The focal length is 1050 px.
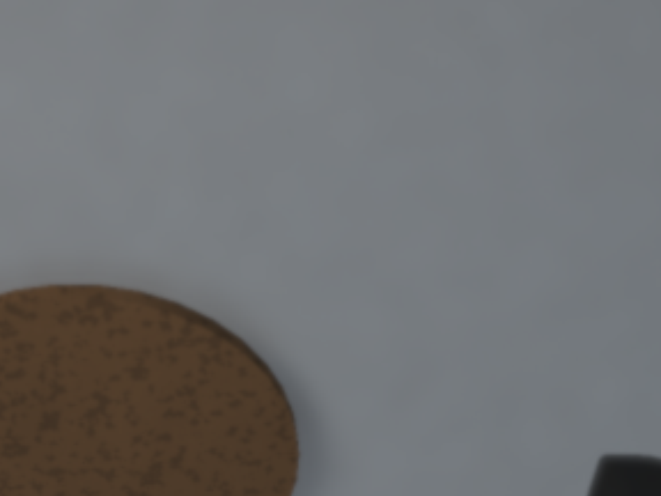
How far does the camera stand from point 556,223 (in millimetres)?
199

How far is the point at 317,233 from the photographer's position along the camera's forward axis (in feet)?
0.639

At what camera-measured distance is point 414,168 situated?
189mm

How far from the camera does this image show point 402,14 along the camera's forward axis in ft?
0.566

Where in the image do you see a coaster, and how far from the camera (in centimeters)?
(86,442), 21.4 centimeters

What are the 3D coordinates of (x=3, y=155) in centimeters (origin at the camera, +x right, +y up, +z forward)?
(-5.7, 1.6, 17.8)

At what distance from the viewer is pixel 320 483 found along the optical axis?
0.233 metres

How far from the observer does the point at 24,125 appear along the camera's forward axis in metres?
0.176

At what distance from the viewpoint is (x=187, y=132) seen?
180 millimetres

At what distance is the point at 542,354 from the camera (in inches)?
8.56
